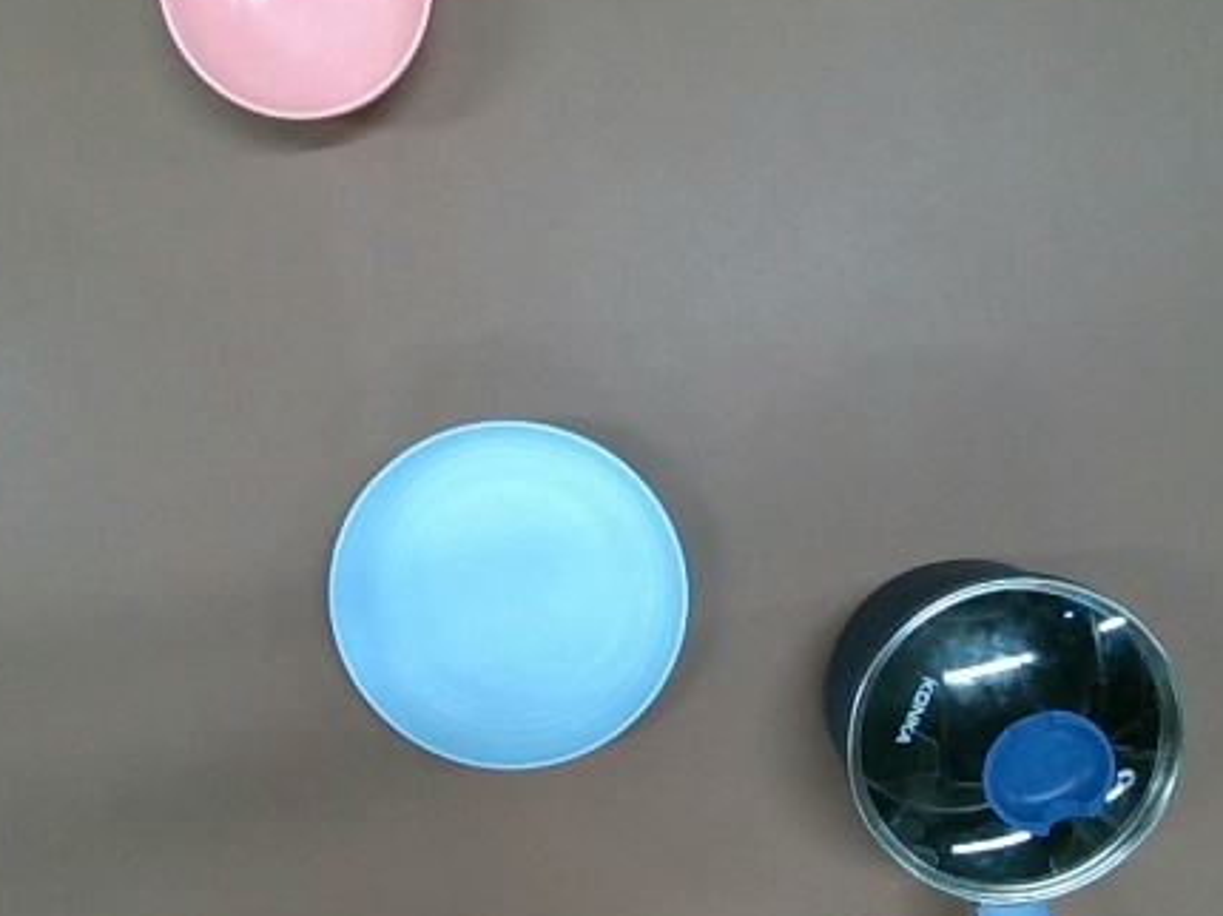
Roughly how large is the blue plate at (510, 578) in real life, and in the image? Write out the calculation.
Actual size ~ 19.9 cm
Edge pixels: (331, 594), (686, 594)
Apparent size = 686 - 331 = 355 px
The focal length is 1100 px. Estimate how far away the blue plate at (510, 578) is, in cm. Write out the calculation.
Distance from the camera = focal length * actual size / apparent size = 1100 * 19.9 / 355 = 61.7 cm
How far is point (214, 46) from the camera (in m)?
0.575
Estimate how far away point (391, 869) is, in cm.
66.0
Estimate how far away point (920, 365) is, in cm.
61.5
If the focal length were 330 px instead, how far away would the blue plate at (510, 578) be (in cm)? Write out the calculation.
Distance from the camera = focal length * actual size / apparent size = 330 * 19.9 / 355 = 18.5 cm
